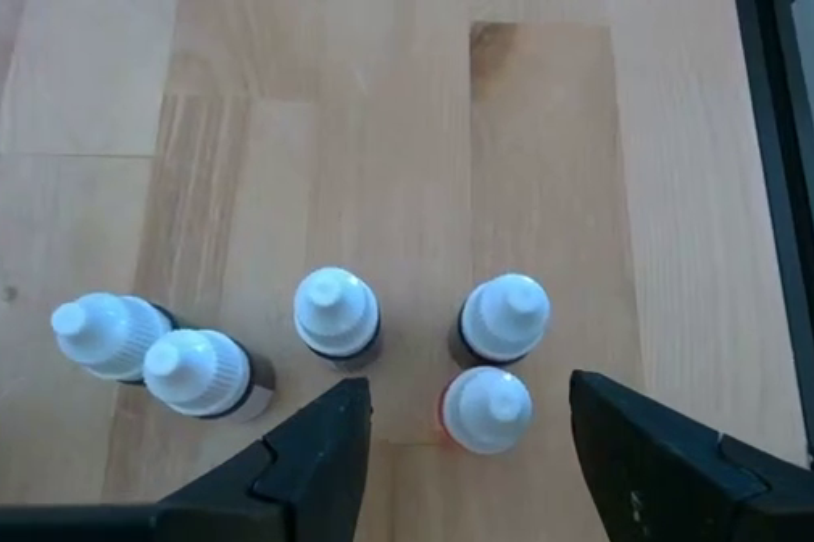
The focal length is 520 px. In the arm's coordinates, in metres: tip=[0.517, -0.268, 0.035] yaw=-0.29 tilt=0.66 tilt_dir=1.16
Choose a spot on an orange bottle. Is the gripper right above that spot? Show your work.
Orange bottle: at (485, 408)
Where the gripper would land: (466, 388)
Error right in the image ~ 0.000 m
Error up in the image ~ -0.005 m
Image right, in the arm's axes = (cos(yaw), sin(yaw)) = (cos(-0.29), sin(-0.29)) = (0.958, -0.286)
Image up, in the arm's axes = (-sin(yaw), cos(yaw)) = (0.286, 0.958)
Move = error right * image right + error up * image up = 0.000 * (0.958, -0.286) + (-0.005) * (0.286, 0.958) = (-0.001, -0.005) m
Target = tip + move = (0.517, -0.268) + (-0.001, -0.005) = (0.516, -0.273) m
Length of the move = sqrt((-0.001)**2 + (-0.005)**2) = 0.005 m
Lined up (within 0.02 m)? 0.005 < 0.02, so yes
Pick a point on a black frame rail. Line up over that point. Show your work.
Black frame rail: at (793, 242)
Where the gripper would land: (466, 388)
Error right in the image ~ 0.105 m
Error up in the image ~ 0.048 m
Image right, in the arm's axes = (cos(yaw), sin(yaw)) = (cos(-0.29), sin(-0.29)) = (0.958, -0.286)
Image up, in the arm's axes = (-sin(yaw), cos(yaw)) = (0.286, 0.958)
Move = error right * image right + error up * image up = 0.105 * (0.958, -0.286) + 0.048 * (0.286, 0.958) = (0.114, 0.016) m
Target = tip + move = (0.517, -0.268) + (0.114, 0.016) = (0.631, -0.252) m
Length of the move = sqrt(0.114**2 + 0.016**2) = 0.115 m
Lined up already (within 0.02 m)? 0.115 >= 0.02, so no
